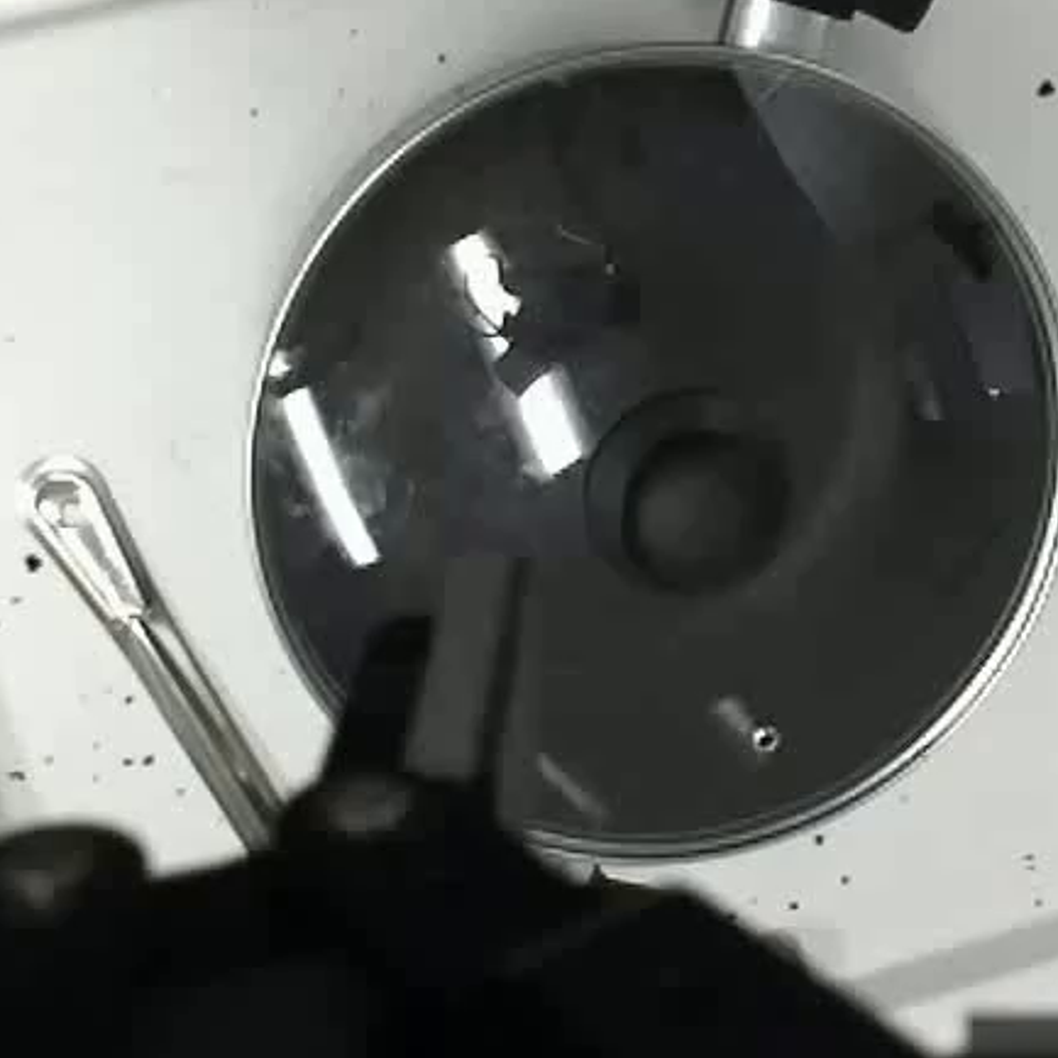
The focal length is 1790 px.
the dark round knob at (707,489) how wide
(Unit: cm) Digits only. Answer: 4.8
